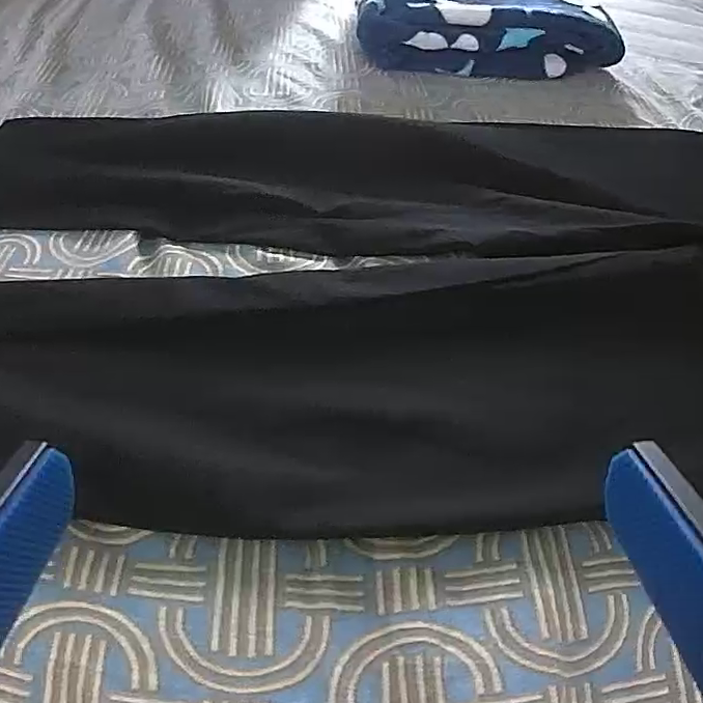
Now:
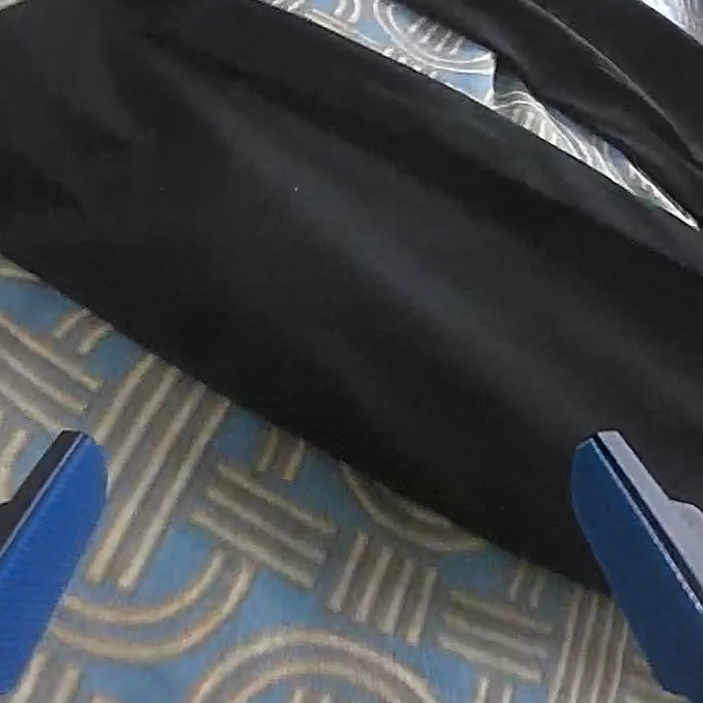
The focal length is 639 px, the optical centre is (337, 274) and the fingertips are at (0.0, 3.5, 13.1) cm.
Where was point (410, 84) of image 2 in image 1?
[76, 291]
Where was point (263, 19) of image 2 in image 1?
out of view
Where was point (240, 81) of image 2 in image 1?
out of view
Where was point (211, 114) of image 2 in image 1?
out of view
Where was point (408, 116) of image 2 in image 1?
[86, 314]
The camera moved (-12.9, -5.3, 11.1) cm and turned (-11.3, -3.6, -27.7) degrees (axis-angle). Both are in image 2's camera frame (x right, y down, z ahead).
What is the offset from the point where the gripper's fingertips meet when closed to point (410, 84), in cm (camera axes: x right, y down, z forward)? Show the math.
In image 1: (76, 291)
Lens distortion: too large to triangulate
Depth by eye ≈ 21.7 cm
Right of the camera ≈ 2.6 cm
Down from the camera ≈ -6.7 cm
Offset = (right, down, depth) - fingertips = (2.6, -6.7, 21.7) - (0.0, 3.5, 13.1) = (2.6, -10.2, 8.6) cm
If I closed now, would that point be between the fingertips? no
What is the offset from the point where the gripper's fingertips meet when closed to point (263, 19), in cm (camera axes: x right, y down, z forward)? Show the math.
In image 1: out of view, so can't triangulate
Depth by eye ≈ 21.0 cm
Right of the camera ≈ -2.6 cm
Down from the camera ≈ -8.9 cm
Offset = (right, down, depth) - fingertips = (-2.6, -8.9, 21.0) - (0.0, 3.5, 13.1) = (-2.6, -12.4, 7.9) cm
If I closed now, would that point be between the fingertips? no
